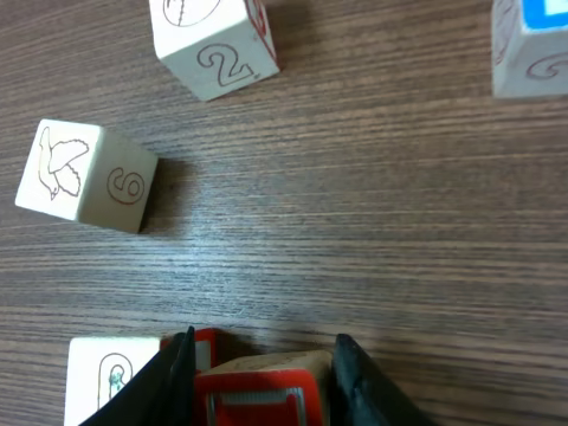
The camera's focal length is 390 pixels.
Depth of pixel (567, 129) from the viewer?
4.1 inches.

Please tell me the depth of pixel (107, 278) as seen from the camera.
5.5 inches.

So how far away from us is pixel (328, 253) in this picture?
4.6 inches.

Find the distance between pixel (534, 282) and pixel (327, 199).
2.3 inches.

